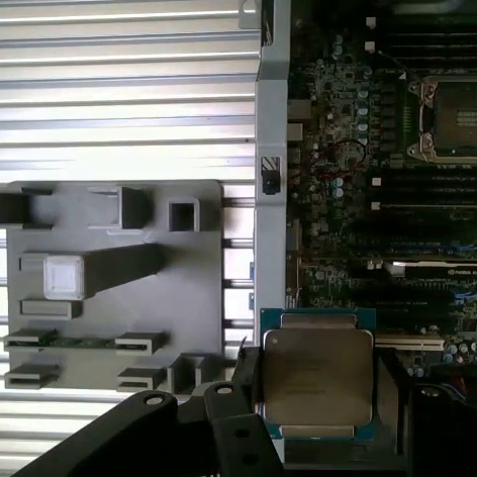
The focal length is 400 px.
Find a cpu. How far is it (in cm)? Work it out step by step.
Pixel: (316, 368)
Edge pixels: (317, 310), (317, 438)
Size in the image = 438 - 310 = 128 px
Real size: about 5.0 cm
Depth = focal length * real size / size in the image = 400 * 5.0 / 128 = 15.6 cm
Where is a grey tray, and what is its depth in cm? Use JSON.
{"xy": [196, 327], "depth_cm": 39.0}
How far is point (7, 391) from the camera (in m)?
0.411
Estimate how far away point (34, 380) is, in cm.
37.9
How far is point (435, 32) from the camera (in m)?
0.347
